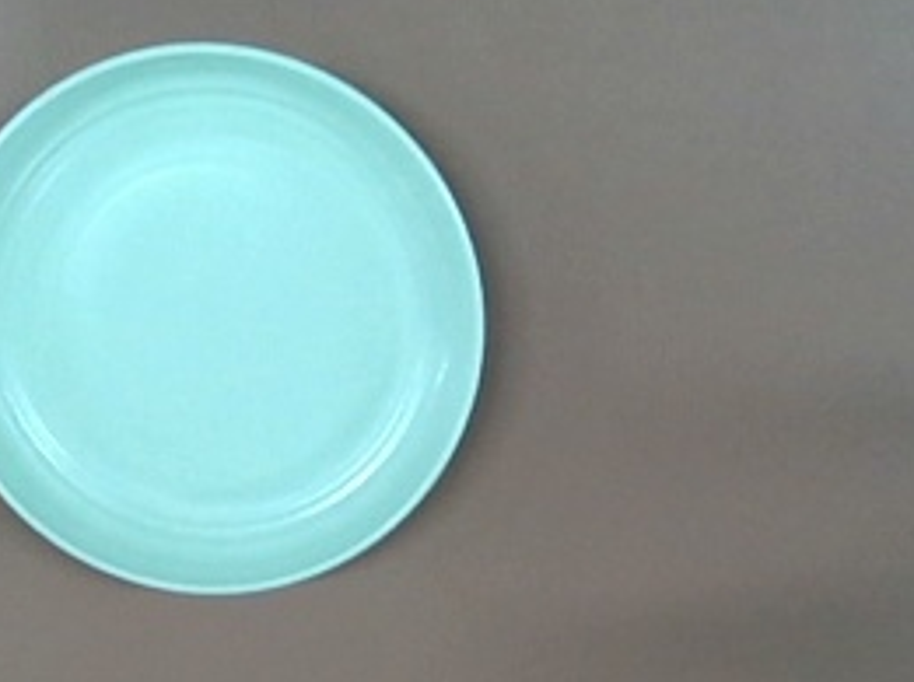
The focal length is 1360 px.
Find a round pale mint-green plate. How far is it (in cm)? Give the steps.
Pixel: (208, 295)
Edges: (208, 47), (208, 592)
Apparent span = 592 - 47 = 545 px
Real span ~ 19.7 cm
Depth = focal length * real span / apparent span = 1360 * 19.7 / 545 = 49.2 cm
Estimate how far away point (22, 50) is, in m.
0.484
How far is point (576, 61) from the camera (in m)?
0.488
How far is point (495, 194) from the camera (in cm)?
50.1
